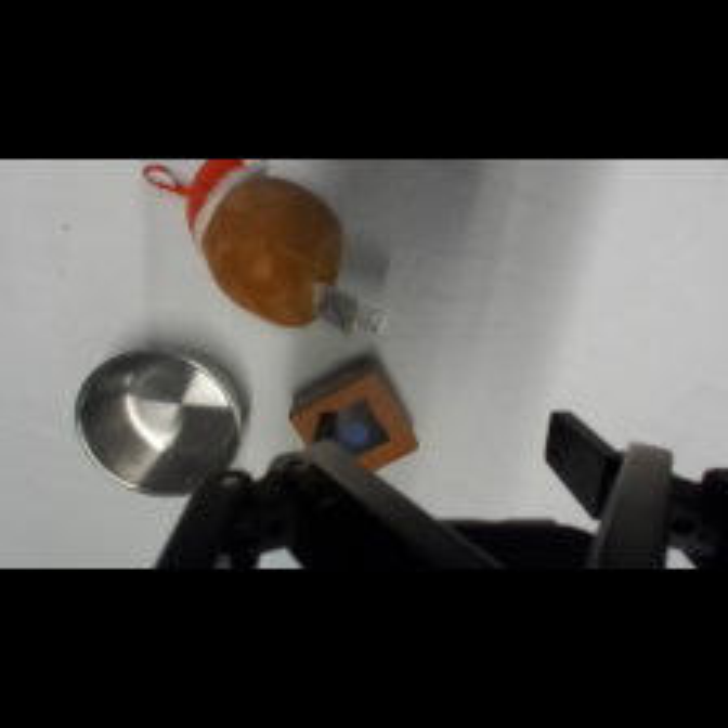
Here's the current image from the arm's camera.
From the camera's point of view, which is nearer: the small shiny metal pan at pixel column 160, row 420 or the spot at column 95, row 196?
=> the spot at column 95, row 196
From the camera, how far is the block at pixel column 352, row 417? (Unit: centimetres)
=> 35.7 centimeters
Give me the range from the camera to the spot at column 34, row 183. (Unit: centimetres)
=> 31.9 centimeters
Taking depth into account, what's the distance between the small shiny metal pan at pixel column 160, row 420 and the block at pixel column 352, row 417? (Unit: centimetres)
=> 18.9 centimeters
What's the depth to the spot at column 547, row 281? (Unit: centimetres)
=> 37.2 centimeters
